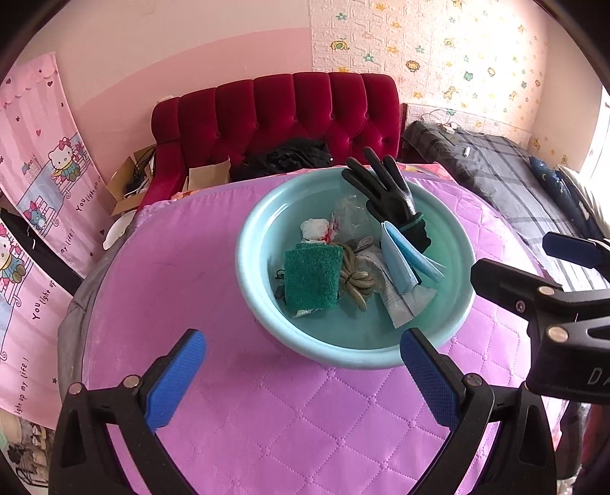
Query: Determine whether the white wad at (315, 229) or the black glove at (389, 194) is closer to the camera.
Result: Weighing the white wad at (315, 229) against the black glove at (389, 194) for camera distance, the nearer is the black glove.
Query: Estimate how far from the lens the folded blue face mask at (404, 261) is. Round it.
Result: The distance between the camera and the folded blue face mask at (404, 261) comes out to 23 centimeters.
Query: Depth ordering question: the red tufted sofa at (275, 114) in front of the purple quilted cover at (267, 419) relative to the camera? Return a boolean.
Result: false
Query: Tell me if the light teal basin at (263, 213) is nearer to the camera than 60 centimeters. Return a boolean.
Result: true
Query: Report the depth value at point (176, 137). Round it.
Result: The camera is separated from point (176, 137) by 89 centimeters.
Query: Pick the nearer of point (150, 305) and point (295, 117).
Result: Checking point (150, 305) against point (295, 117), the one with less depth is point (150, 305).
